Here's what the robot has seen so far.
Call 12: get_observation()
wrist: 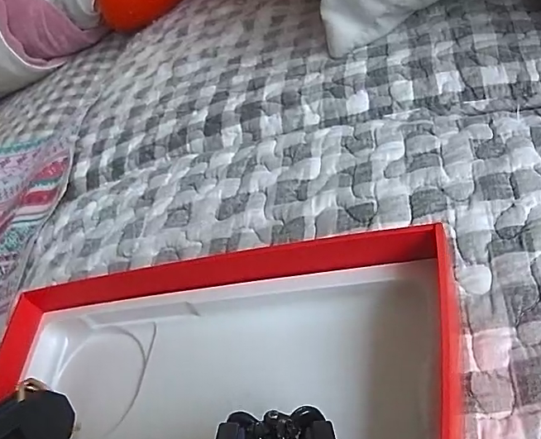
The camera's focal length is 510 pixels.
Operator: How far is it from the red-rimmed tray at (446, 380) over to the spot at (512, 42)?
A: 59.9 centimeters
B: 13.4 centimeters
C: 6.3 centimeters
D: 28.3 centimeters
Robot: D
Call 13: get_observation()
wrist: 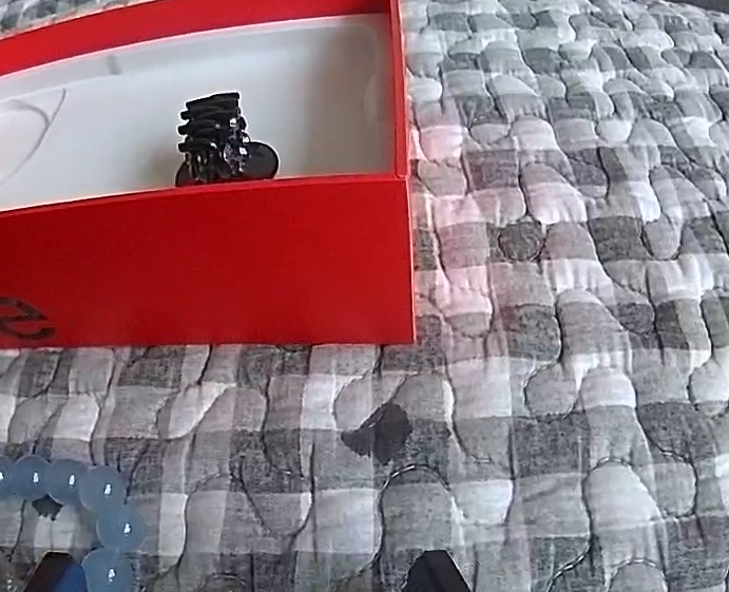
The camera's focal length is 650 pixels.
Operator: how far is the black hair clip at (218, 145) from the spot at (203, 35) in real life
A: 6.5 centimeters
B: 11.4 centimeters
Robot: A
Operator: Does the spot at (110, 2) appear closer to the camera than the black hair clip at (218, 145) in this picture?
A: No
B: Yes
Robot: A
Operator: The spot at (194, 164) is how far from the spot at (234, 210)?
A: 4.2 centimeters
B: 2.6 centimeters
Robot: B
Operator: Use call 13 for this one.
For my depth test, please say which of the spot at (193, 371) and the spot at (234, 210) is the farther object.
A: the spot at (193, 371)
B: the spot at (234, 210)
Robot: A
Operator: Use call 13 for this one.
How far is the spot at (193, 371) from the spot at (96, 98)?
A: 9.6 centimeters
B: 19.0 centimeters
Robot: A
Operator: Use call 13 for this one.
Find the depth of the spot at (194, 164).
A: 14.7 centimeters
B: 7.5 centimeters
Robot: A
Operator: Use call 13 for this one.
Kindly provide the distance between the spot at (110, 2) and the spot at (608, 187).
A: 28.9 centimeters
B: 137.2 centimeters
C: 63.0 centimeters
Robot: A
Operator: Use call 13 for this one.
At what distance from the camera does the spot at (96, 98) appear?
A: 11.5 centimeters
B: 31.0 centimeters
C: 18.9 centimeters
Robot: C
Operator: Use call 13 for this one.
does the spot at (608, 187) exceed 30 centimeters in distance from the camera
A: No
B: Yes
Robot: A
